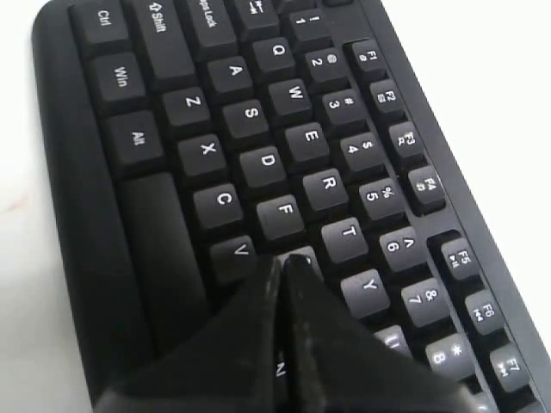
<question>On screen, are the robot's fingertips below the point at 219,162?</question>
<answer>Yes.</answer>
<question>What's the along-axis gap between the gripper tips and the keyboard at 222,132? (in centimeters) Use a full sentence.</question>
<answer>The gripper's remaining advance to be level with the keyboard at 222,132 is 5.0 cm.</answer>
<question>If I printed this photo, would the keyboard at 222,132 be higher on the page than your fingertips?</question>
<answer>Yes.</answer>
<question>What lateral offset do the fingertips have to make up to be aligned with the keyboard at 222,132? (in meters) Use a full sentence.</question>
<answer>Relative to the jaws, the side-to-side position of the keyboard at 222,132 is 0.020 m left.</answer>
